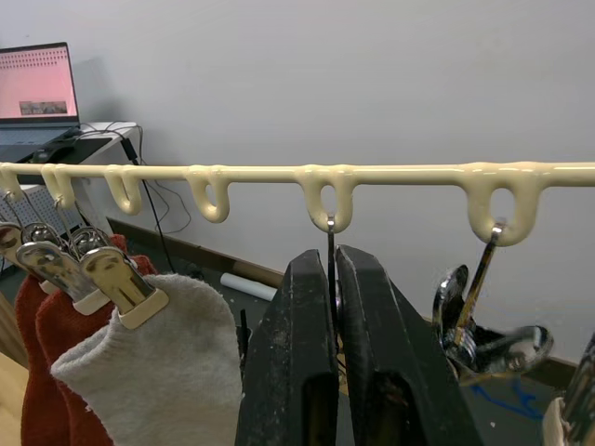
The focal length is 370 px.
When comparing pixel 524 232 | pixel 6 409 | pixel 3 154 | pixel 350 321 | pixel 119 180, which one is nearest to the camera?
pixel 350 321

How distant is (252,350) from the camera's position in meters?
0.066

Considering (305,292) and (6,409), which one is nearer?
(305,292)

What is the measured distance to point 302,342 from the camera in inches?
2.48

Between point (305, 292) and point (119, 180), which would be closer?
point (305, 292)

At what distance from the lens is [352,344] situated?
6.8 cm

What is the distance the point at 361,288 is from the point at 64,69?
4.081ft

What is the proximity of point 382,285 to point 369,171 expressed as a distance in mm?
40

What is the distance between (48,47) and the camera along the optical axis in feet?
3.300

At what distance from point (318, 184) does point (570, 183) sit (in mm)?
66

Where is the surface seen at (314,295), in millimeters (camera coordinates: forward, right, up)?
(74, 3, -15)

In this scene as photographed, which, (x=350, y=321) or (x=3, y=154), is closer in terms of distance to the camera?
(x=350, y=321)

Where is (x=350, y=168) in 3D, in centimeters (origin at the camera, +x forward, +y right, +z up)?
(10.7, 1.5, 1.5)

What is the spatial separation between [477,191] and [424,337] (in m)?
0.049

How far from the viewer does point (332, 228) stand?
0.111 metres

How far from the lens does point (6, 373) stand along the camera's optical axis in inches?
14.68

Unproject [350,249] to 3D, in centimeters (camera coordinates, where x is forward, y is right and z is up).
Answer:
(9.2, 1.3, -0.7)

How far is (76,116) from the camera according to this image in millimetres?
1047

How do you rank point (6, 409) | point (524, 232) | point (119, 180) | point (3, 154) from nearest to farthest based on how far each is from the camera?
point (524, 232) < point (119, 180) < point (6, 409) < point (3, 154)

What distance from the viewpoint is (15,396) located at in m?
0.347

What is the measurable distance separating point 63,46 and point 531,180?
49.30 inches

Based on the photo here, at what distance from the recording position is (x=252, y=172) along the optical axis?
0.366ft

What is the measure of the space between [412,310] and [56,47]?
50.07 inches
